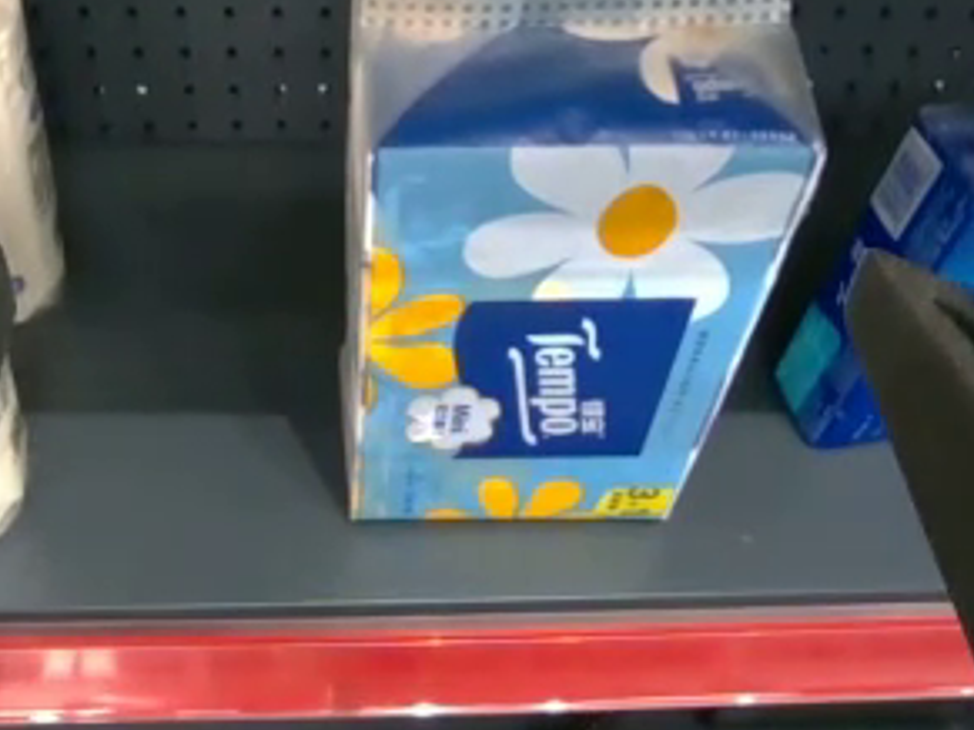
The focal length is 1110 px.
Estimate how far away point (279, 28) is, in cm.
57.6
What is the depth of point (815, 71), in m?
0.60
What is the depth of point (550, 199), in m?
0.33
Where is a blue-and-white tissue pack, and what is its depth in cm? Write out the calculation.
Location: (587, 132)
Endpoints: (349, 172), (818, 172)
Size in pixels = 818 - 349 = 469 px
Real size ≈ 13.8 cm
Depth = focal length × real size / size in pixels = 1110 × 13.8 / 469 = 32.7 cm
